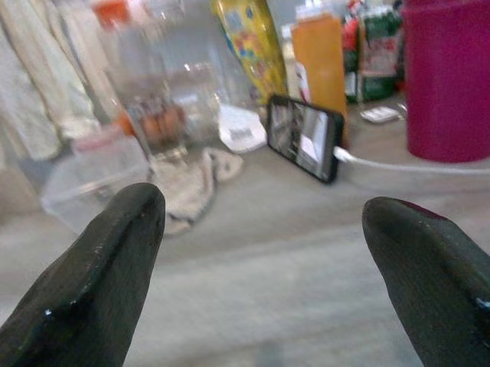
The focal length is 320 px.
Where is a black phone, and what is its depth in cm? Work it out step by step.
Location: (303, 130)
Endpoints: (294, 163), (313, 105)
Span in pixels = sqrt((313 - 294)**2 + (163 - 105)**2) = 61 px
Real span ~ 7.4 cm
Distance = focal length * real span / span in pixels = 320 * 7.4 / 61 = 38.8 cm
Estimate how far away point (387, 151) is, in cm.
36.6
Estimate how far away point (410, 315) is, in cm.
7.8
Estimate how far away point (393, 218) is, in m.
0.087
